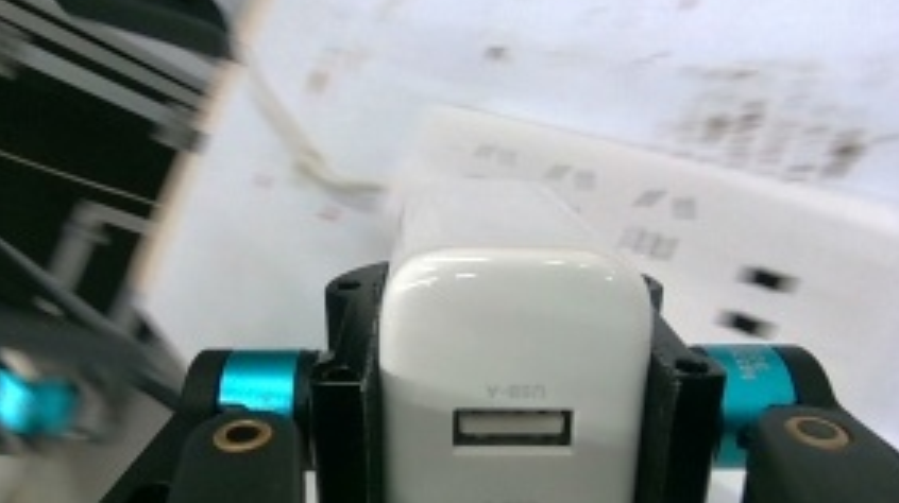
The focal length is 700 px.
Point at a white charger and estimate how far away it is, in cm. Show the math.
Location: (514, 304)
Edges: (387, 412), (639, 412)
Size in the image = 639 - 387 = 252 px
True size: about 2.9 cm
Depth = focal length * true size / size in the image = 700 * 2.9 / 252 = 8.1 cm
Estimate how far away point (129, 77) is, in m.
2.050
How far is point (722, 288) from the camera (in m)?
0.203
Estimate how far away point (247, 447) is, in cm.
6.9
